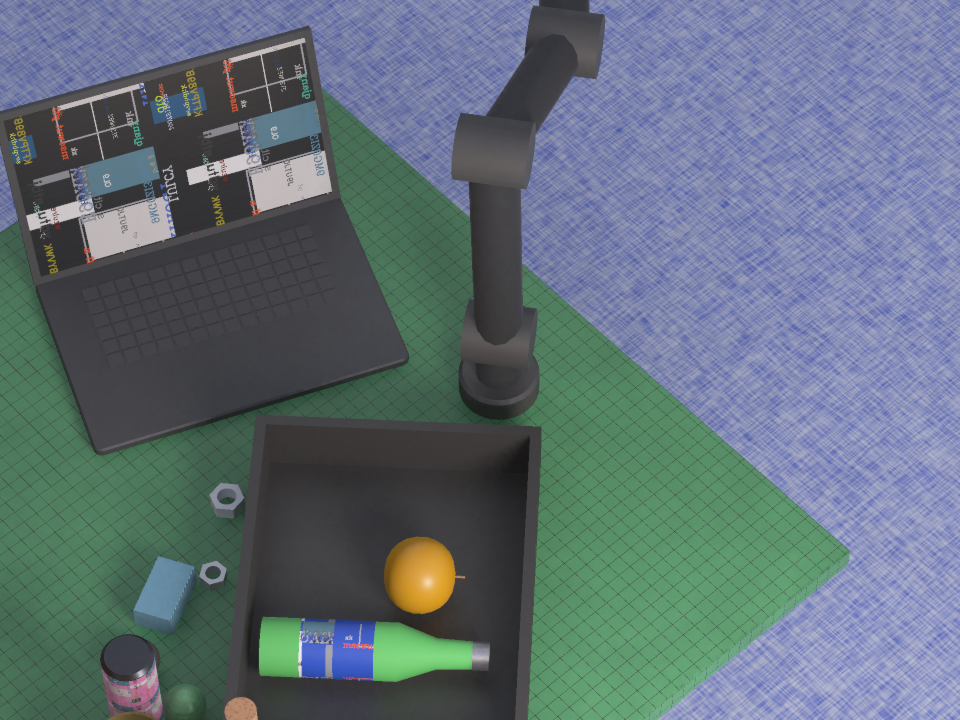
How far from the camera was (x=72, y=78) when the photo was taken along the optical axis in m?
4.747

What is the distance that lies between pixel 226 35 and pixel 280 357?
1.236 meters

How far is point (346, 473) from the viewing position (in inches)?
140.85

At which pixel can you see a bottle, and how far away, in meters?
(360,650), 3.387 meters

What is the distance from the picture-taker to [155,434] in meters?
3.598

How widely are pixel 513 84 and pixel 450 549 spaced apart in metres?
0.523

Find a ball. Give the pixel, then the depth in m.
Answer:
[185, 703], 3.373 m

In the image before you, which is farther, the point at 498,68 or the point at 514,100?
the point at 498,68

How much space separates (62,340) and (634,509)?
65.3cm

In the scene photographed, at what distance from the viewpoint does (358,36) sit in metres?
4.791

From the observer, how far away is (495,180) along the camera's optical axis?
10.633 ft

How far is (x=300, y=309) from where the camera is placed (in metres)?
3.691

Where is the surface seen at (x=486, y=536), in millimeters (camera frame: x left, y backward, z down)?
(-7, -3531, 185)

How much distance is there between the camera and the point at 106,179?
12.048 feet

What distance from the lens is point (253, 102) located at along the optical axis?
3.683 m

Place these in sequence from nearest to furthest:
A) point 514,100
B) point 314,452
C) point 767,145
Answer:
1. point 514,100
2. point 314,452
3. point 767,145

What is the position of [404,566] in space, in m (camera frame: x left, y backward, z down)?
(0.077, -3.423, 0.210)

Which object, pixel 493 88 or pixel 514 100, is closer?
pixel 514 100

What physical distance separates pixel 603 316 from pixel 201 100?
99.0 centimetres
